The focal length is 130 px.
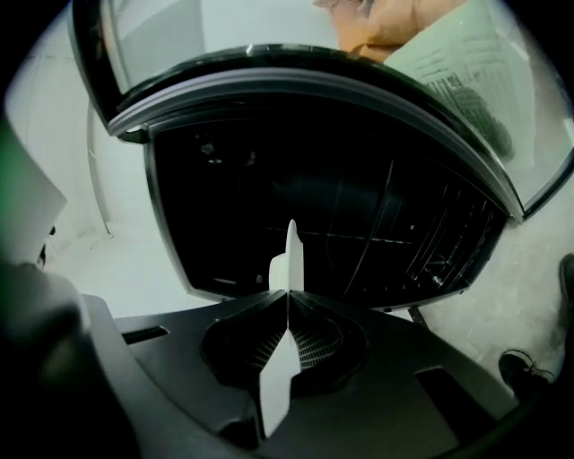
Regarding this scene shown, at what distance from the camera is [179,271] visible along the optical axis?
258 millimetres

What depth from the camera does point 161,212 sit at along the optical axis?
0.619 ft
